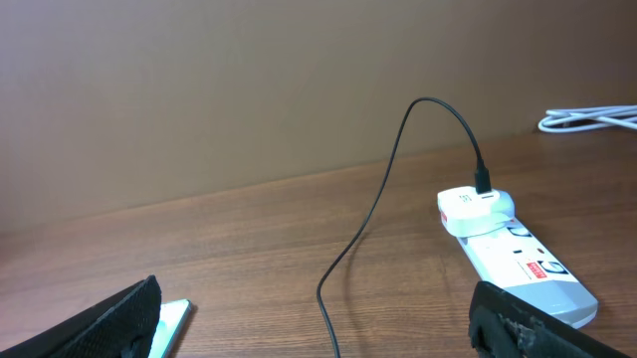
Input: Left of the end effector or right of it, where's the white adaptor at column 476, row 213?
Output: Right
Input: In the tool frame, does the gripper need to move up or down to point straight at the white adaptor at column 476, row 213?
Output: Down
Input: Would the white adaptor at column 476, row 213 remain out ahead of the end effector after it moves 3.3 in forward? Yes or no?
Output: Yes
